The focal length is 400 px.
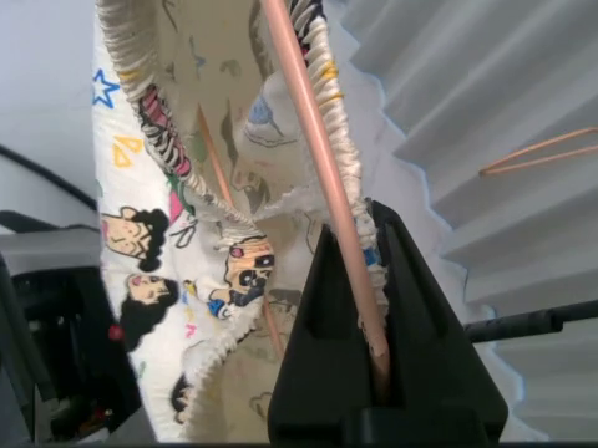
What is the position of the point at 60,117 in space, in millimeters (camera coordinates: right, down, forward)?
(-643, -288, 1129)

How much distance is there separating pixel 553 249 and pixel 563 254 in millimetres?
32

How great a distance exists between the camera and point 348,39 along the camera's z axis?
1614 millimetres

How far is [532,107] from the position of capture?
1.085 metres

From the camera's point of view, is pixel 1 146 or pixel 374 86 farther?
pixel 374 86

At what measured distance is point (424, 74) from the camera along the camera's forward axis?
53.68 inches

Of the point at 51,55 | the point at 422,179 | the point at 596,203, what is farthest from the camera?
the point at 422,179

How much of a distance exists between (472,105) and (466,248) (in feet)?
1.516

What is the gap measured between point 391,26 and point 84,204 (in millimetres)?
1141

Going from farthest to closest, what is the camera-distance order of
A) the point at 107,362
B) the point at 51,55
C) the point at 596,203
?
1. the point at 51,55
2. the point at 596,203
3. the point at 107,362

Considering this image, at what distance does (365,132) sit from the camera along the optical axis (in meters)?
1.504

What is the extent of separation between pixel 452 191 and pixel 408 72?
462 mm

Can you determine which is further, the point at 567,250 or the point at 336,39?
the point at 336,39

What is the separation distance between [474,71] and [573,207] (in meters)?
0.504

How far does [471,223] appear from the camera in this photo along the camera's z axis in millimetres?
1350

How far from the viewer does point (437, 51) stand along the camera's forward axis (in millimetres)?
1294

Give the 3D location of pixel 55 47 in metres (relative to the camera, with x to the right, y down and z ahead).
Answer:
(-0.692, -0.503, 1.189)

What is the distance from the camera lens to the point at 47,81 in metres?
1.151

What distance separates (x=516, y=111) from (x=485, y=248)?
0.432 m

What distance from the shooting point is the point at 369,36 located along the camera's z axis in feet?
4.822

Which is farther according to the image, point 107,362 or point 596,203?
point 596,203

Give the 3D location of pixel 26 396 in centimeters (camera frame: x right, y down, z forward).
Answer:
(-20.0, 12.7, 30.9)

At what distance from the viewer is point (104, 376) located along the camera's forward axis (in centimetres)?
74.4
